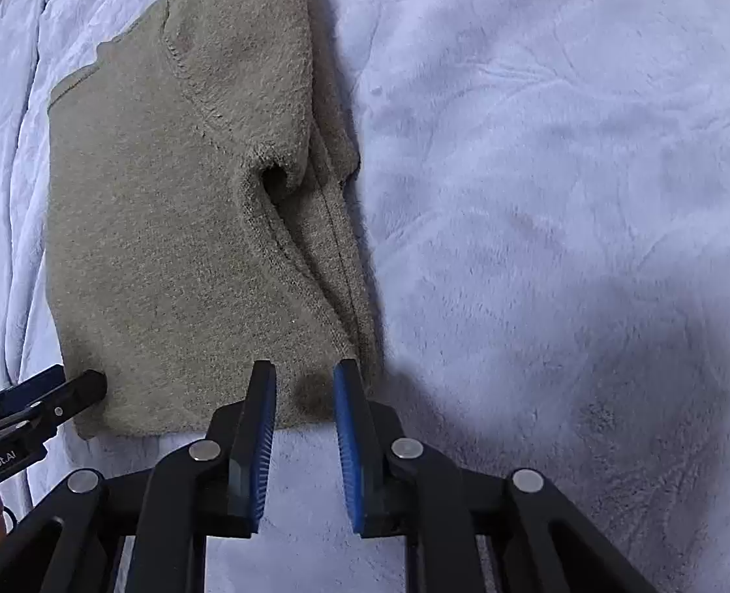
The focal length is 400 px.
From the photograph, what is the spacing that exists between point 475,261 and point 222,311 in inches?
3.97

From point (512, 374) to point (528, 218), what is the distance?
2.03 inches

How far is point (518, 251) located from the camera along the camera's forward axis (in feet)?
0.419

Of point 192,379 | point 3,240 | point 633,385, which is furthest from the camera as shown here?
point 3,240

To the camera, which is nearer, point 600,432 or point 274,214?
point 600,432

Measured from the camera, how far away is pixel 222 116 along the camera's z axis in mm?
157

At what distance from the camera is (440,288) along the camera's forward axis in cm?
14.0

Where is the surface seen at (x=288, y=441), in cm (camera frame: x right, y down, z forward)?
(-3.1, 6.1, 15.8)

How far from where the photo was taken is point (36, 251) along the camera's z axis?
0.279 metres

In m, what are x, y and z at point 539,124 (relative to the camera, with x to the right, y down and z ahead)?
(0.065, -0.059, 0.125)

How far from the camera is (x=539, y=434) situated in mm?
117

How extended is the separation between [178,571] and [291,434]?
0.114 metres

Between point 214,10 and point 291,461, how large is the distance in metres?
0.230

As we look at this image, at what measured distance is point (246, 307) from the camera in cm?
15.3

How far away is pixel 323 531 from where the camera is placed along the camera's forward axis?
0.144 metres

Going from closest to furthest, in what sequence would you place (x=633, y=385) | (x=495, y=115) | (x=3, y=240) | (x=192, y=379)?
(x=633, y=385), (x=495, y=115), (x=192, y=379), (x=3, y=240)

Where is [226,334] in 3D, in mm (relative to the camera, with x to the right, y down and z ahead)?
(-56, 16, 157)

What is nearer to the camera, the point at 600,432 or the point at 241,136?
the point at 600,432

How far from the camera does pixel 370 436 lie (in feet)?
0.292

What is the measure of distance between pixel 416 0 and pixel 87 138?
0.718ft

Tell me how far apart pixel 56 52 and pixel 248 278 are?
49.4 centimetres

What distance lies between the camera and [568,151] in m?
0.120

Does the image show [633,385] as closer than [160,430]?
Yes
